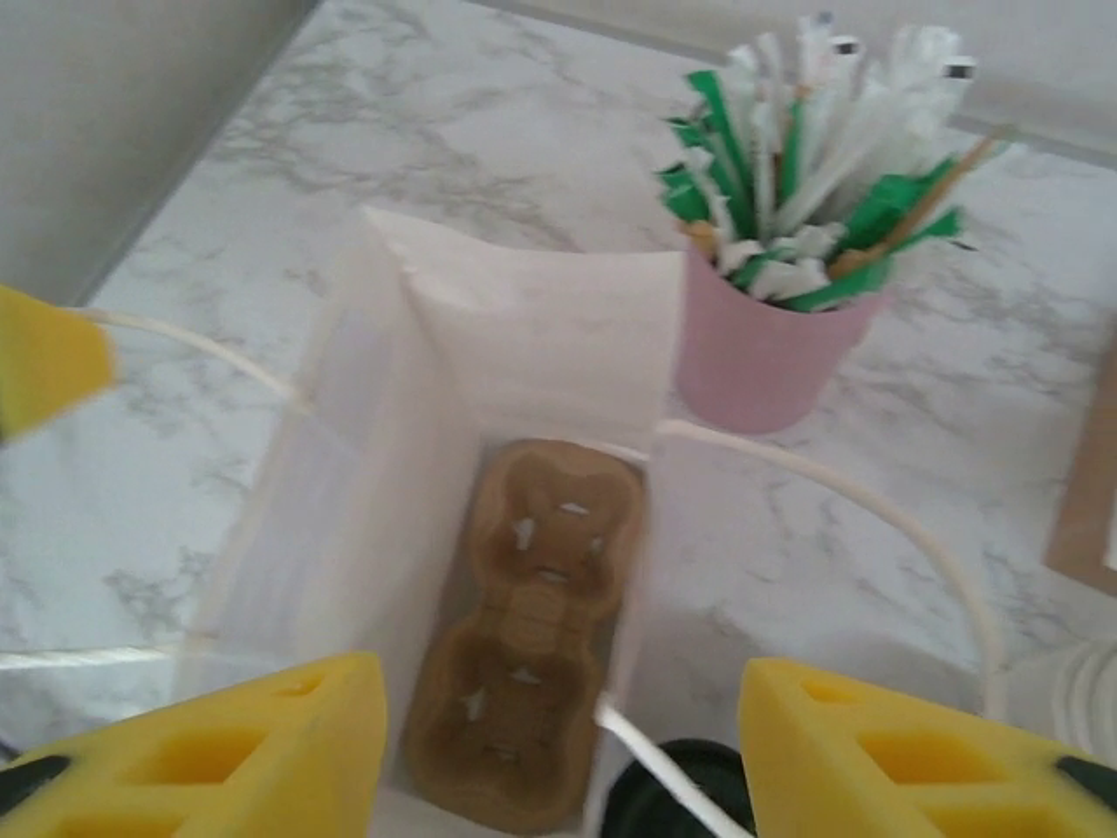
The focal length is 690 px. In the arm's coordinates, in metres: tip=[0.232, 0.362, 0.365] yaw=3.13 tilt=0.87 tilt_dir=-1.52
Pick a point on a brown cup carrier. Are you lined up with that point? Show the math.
Brown cup carrier: pixel (524, 645)
Spot straight below the gripper: (610, 719)
Gap right in the picture ≈ -0.047 m
Gap up in the picture ≈ 0.039 m
Picture right, in the arm's axes = (cos(yaw), sin(yaw)) = (cos(3.13), sin(3.13)) = (-1.000, 0.012)
Picture up, in the arm's axes = (-sin(yaw), cos(yaw)) = (-0.012, -1.000)
Move = gap right * picture right + gap up * picture up = -0.047 * (-1.000, 0.012) + 0.039 * (-0.012, -1.000) = (0.047, -0.040) m
Goal = tip + move = (0.232, 0.362) + (0.047, -0.040) = (0.279, 0.322) m
Length of the move = sqrt(0.047^2 + (-0.040)^2) = 0.062 m
Lined up (within 0.02 m)? 0.062 >= 0.02, so no
